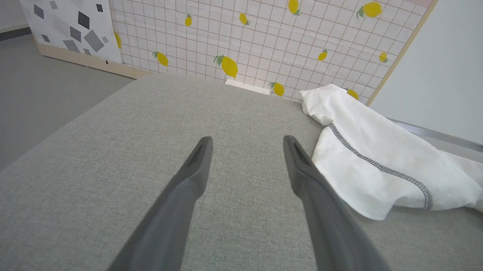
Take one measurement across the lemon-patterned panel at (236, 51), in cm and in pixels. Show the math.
Physical size ~ 130.6 cm
Opposite edges: (120, 51), (400, 51)
Apparent size = 400 - 120 = 280 px
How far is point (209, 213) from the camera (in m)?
0.185
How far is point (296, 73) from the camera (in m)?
0.864
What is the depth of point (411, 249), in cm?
18.3
